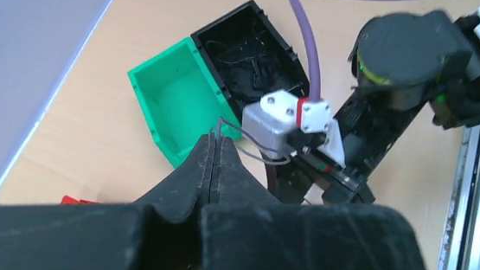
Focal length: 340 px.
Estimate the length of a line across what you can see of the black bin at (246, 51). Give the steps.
Real size ≈ 12.0 cm
Opposite edges: (216, 82), (286, 42)
Size in pixels = √((286 - 216)² + (82 - 42)²) = 81 px
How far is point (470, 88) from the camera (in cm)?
26.8
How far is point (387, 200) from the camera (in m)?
0.457
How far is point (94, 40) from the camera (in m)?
0.720
